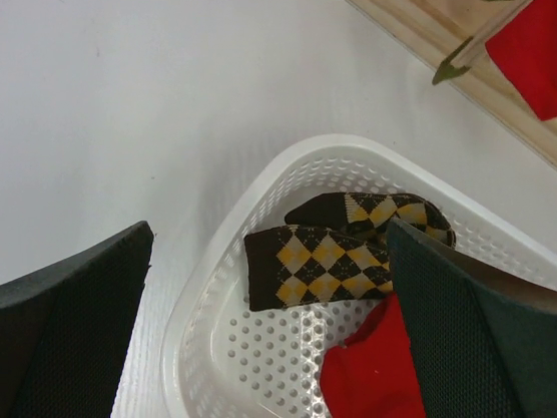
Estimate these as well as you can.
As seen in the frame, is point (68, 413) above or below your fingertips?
below

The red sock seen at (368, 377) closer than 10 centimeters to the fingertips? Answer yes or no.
no

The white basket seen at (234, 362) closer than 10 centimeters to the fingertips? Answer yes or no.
no

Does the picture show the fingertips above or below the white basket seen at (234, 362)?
above

